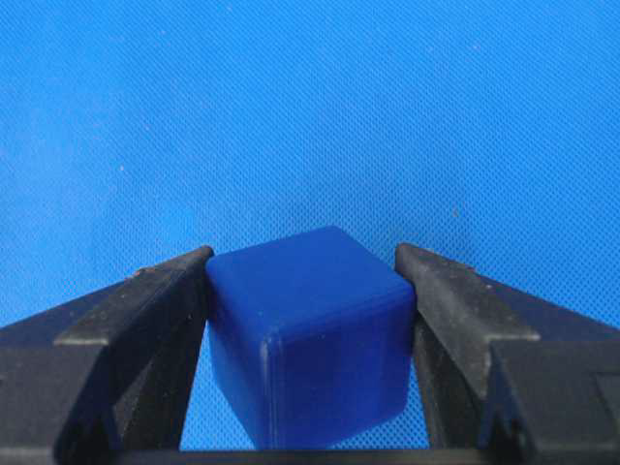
1. Point to a blue block.
(309, 334)
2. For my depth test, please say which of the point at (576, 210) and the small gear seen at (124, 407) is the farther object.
I can't find the small gear in this picture.
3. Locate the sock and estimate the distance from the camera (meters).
No sock in view, so I can't say.
